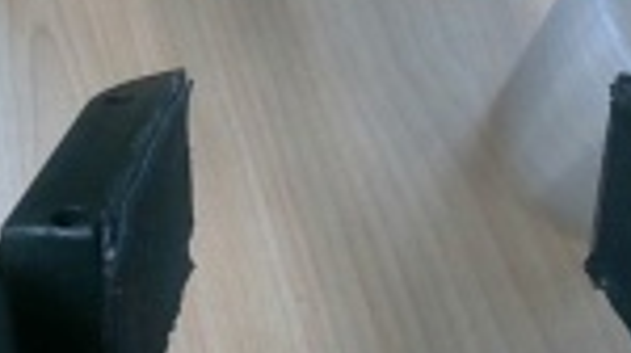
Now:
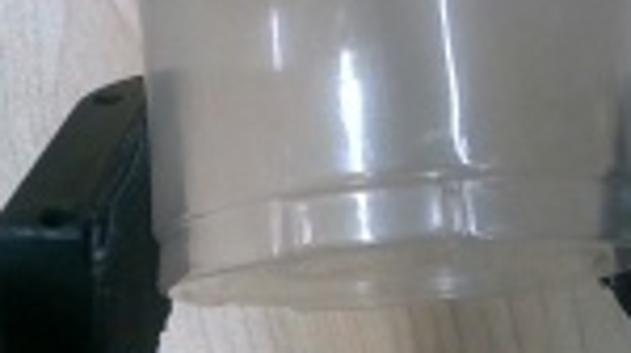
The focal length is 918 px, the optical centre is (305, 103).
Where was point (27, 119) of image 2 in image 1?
hidden
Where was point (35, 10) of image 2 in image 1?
hidden
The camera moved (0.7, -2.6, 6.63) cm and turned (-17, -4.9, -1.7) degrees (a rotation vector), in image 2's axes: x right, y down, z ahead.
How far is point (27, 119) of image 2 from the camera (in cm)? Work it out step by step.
Same point in image 1: hidden, so can't triangulate
Estimated depth ~ 20.5 cm
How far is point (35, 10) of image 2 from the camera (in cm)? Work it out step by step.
Same point in image 1: hidden, so can't triangulate
Estimated depth ~ 20.7 cm
